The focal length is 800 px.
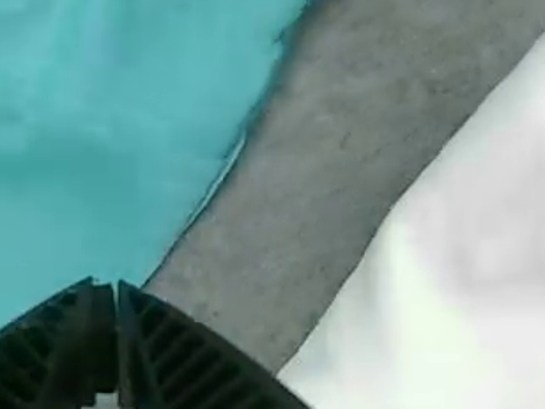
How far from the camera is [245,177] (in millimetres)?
222

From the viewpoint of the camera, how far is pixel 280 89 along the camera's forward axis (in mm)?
216

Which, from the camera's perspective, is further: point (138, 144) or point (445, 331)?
point (138, 144)

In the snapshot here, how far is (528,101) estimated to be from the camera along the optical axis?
18.2 centimetres

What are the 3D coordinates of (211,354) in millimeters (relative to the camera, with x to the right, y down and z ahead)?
(-9, 21, 113)

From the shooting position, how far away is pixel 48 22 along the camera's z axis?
19.9 centimetres

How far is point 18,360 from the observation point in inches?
4.28

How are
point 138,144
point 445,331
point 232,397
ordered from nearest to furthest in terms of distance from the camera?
point 232,397 < point 445,331 < point 138,144

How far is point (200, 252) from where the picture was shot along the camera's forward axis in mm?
226

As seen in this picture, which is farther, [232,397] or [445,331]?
[445,331]

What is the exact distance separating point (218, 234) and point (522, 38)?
0.10 metres

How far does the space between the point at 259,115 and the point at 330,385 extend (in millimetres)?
73

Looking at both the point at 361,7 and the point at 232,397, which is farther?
the point at 361,7

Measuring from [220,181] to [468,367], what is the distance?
0.08 meters

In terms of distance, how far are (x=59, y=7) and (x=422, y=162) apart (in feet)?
0.35

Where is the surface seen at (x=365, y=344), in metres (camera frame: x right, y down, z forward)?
(0.021, 0.032, 0.189)

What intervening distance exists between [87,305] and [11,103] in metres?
0.10

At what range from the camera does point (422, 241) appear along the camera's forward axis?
0.626ft

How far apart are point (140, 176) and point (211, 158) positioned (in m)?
0.02

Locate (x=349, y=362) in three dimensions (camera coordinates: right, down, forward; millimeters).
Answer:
(17, 36, 189)

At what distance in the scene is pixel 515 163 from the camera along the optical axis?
0.18 metres

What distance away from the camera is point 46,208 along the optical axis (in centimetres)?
21.4

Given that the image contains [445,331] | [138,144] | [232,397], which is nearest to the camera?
[232,397]
